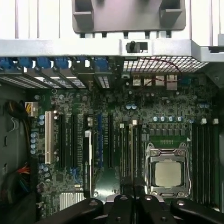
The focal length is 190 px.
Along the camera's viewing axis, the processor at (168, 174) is 302 mm out.
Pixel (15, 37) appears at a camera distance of 346 mm.
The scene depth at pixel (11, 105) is 258 mm.
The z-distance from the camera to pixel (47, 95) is 321 mm.
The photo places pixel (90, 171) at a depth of 244 mm.
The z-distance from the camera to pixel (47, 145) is 303 mm.
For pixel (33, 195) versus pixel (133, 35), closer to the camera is pixel (33, 195).
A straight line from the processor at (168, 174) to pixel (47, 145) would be 203 mm long.
